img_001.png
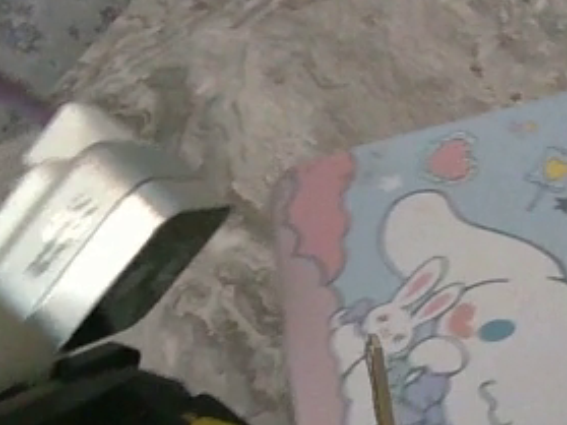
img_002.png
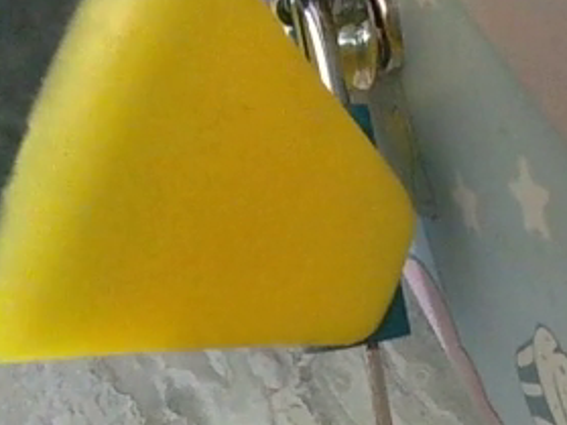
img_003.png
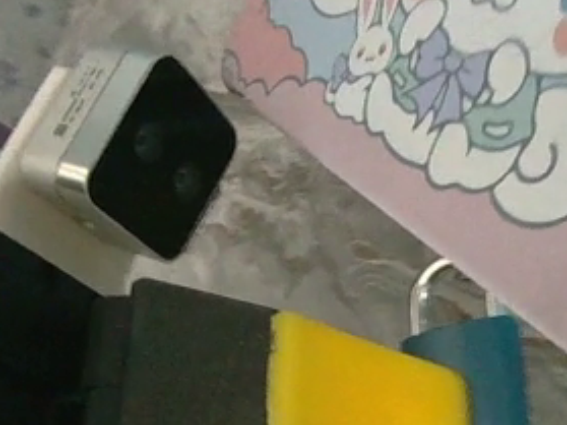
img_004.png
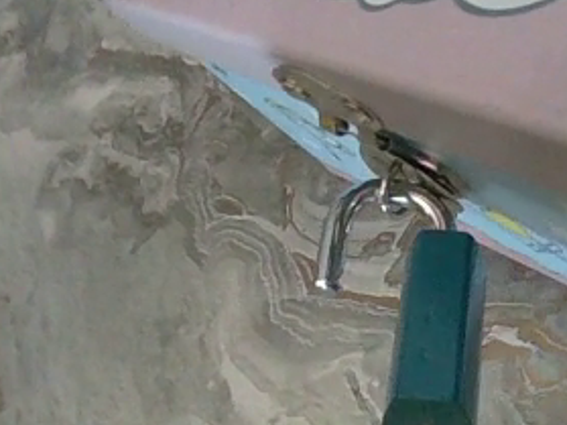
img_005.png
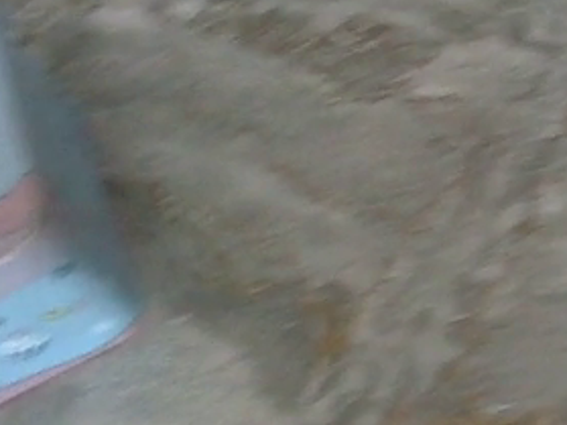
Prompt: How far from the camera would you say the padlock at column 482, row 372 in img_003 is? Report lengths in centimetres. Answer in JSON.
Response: {"answer_cm": 14.2}

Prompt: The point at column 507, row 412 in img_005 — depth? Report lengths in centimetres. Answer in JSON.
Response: {"answer_cm": 24.8}

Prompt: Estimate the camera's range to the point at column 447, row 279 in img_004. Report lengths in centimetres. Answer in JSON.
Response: {"answer_cm": 9.3}

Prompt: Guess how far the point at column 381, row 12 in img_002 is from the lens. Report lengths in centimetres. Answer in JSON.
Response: {"answer_cm": 9.2}

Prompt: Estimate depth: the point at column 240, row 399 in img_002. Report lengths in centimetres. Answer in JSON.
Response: {"answer_cm": 16.8}

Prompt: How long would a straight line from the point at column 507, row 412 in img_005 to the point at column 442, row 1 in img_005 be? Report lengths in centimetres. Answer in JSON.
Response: {"answer_cm": 18.3}

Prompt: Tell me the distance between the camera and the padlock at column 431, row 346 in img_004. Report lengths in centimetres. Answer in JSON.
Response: {"answer_cm": 8.7}

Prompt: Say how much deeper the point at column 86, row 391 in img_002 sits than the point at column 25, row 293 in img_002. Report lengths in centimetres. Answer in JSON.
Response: {"answer_cm": 13.7}

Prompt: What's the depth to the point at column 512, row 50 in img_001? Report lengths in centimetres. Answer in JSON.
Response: {"answer_cm": 36.3}

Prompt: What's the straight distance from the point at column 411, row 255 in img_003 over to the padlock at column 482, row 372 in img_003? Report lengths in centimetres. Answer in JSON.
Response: {"answer_cm": 9.9}

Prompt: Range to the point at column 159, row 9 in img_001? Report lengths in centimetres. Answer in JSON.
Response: {"answer_cm": 61.8}

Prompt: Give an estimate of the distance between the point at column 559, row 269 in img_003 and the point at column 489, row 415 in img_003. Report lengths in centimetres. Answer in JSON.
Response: {"answer_cm": 4.6}

